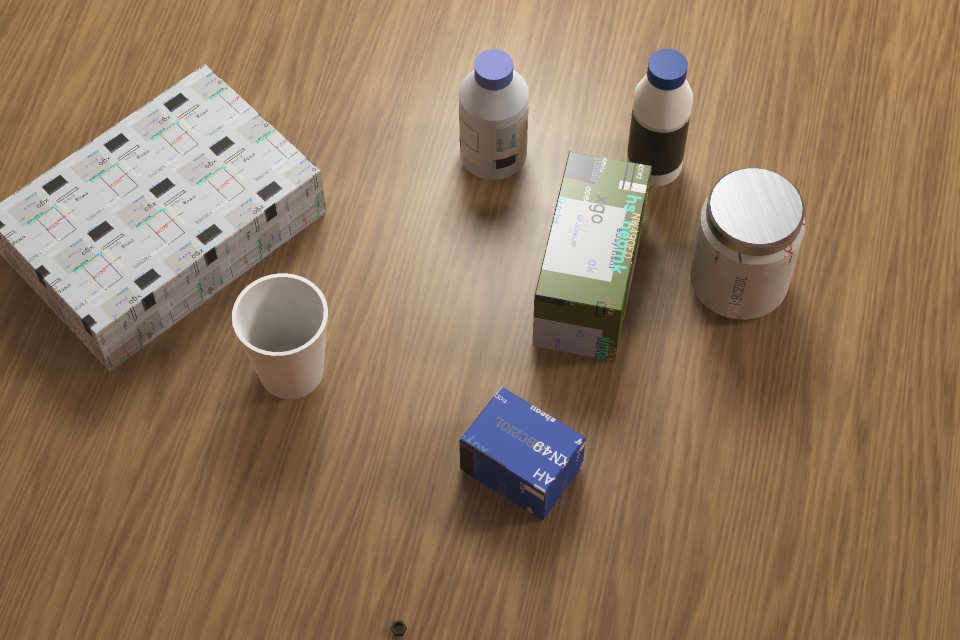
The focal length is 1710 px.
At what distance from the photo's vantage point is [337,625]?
1.203m

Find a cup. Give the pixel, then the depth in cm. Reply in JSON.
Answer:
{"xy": [282, 328], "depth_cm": 129.8}

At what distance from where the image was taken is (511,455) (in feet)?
3.991

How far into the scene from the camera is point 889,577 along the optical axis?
1220 millimetres

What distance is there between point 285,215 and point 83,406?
8.39 inches

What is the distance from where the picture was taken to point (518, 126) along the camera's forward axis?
1.350 metres

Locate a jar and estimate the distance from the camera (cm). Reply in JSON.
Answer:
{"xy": [747, 243], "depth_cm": 124.1}

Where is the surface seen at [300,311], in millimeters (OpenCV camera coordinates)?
(-134, -6, 1280)

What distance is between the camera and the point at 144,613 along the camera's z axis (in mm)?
1208

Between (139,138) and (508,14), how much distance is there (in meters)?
0.346

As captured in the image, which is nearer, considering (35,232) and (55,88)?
(35,232)

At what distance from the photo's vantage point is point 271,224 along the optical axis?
1.333m

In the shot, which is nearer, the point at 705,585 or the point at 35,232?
the point at 705,585

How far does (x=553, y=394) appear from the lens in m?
1.296

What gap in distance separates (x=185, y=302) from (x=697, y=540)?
42.9 cm

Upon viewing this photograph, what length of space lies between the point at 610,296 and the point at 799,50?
0.350m

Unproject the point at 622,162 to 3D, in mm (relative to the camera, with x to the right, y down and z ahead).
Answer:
(109, -121, 1314)

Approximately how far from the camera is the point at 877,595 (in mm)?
1213

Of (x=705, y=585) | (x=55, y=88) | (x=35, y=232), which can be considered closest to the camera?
(x=705, y=585)
